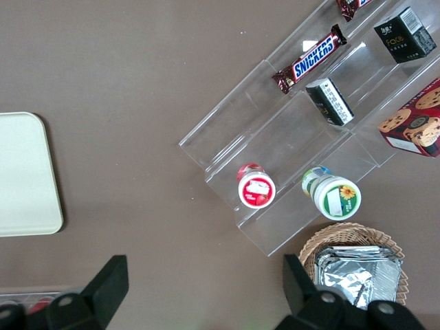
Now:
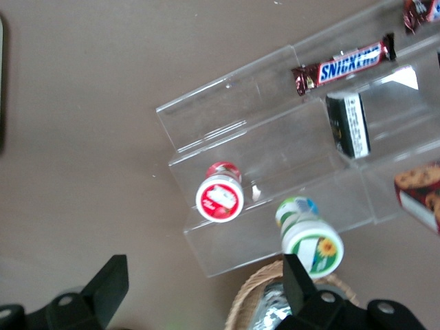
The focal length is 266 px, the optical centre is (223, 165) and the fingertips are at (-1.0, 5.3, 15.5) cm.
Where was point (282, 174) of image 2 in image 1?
[294, 158]
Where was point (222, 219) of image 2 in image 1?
[264, 204]
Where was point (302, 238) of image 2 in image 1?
[327, 191]
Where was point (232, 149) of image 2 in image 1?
[249, 152]
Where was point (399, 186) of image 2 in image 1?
[383, 132]
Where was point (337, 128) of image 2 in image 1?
[322, 107]
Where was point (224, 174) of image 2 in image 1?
[252, 171]
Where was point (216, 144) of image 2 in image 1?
[237, 152]
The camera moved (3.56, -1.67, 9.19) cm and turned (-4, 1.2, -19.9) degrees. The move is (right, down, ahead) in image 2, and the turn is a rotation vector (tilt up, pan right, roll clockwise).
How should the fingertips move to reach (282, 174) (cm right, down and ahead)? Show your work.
In image 1: (294, 158)
Lens distortion: small, but the point shifts too little to triangulate reliably
Depth: about 38.4 cm
Right of the camera = (x - centre x) * depth / focal length = (282 - 223) * 38.4 / 266 = 8.5 cm
Down from the camera = (y - centre y) * depth / focal length = (174 - 165) * 38.4 / 266 = 1.3 cm
Offset = (right, down, depth) - fingertips = (8.5, 1.3, 38.4) - (-1.0, 5.3, 15.5) = (9.5, -4.0, 22.9) cm
If I closed now, would that point be between the fingertips? no
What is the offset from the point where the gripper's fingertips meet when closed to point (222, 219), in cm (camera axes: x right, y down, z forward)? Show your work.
In image 1: (264, 204)
Lens distortion: small
Corrected for the turn = (264, 204) rotated by (4, -1.2, 19.9) degrees = (246, 196)
Disparity in x = 246 - 222 = 24 px
Pixels from centre = 246 - 223 = 23 px
Depth = (focal length * move right - pixels from centre * move ahead) / disparity = (266 * 3.56 - 23 * 9.19) / 24 = (946.96 - 211.37) / 24 = 735.59 / 24 = 30.6 cm
Right of the camera = (x - centre x) * depth / focal length = (222 - 223) * 30.6 / 266 = -0.1 cm
Down from the camera = (y - centre y) * depth / focal length = (219 - 165) * 30.6 / 266 = 6.2 cm
Offset = (right, down, depth) - fingertips = (-0.1, 6.2, 30.6) - (-1.0, 5.3, 15.5) = (0.9, 0.9, 15.1) cm
If I closed now, would that point be between the fingertips? no
